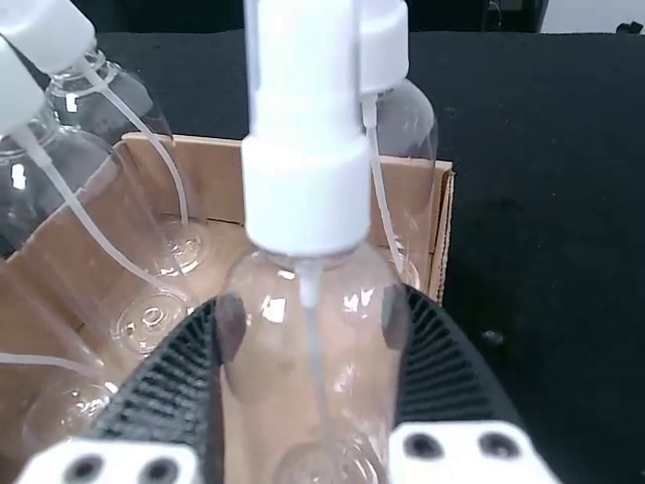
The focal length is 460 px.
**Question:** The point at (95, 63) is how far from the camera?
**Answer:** Maybe 162 mm.

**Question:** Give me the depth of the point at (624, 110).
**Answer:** 267 mm or so.

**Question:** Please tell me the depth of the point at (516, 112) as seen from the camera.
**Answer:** The depth is 276 mm.

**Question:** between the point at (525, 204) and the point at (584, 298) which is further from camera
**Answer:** I think the point at (525, 204).

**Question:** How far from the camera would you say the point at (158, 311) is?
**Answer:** Estimated at 206 mm.

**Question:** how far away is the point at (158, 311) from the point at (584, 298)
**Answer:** Roughly 181 mm.

